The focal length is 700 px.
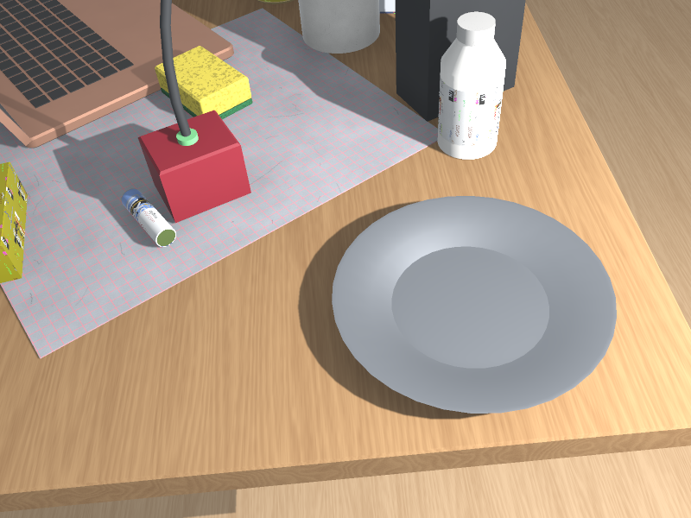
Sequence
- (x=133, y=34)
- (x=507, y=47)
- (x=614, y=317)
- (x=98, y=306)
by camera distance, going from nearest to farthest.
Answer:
(x=614, y=317) → (x=98, y=306) → (x=507, y=47) → (x=133, y=34)

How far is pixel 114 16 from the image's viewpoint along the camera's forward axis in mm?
823

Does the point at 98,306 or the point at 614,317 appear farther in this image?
the point at 98,306

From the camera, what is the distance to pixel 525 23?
77.8 centimetres

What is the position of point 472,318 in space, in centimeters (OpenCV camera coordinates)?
(9.2, 4.3, 50.4)

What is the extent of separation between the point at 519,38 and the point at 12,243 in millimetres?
480

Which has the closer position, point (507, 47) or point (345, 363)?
point (345, 363)

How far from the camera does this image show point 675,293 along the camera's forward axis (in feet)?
4.191

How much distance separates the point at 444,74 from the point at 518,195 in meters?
0.119

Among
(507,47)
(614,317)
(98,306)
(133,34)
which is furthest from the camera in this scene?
(133,34)

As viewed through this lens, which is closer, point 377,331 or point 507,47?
point 377,331

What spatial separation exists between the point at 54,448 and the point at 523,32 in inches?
24.31

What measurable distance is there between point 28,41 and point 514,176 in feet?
1.864

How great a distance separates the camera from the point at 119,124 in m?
0.697

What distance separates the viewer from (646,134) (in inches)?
62.43

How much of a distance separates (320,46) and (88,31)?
0.271m

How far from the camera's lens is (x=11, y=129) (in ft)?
2.141

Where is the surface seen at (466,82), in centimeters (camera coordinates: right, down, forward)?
(9.9, -14.3, 56.9)

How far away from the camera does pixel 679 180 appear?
1.478 meters

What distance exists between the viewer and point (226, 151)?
1.874ft

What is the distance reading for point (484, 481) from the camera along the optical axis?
1.061 m

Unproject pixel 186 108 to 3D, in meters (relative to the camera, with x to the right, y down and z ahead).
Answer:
(-0.159, -0.150, 0.700)

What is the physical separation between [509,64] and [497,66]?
111 millimetres
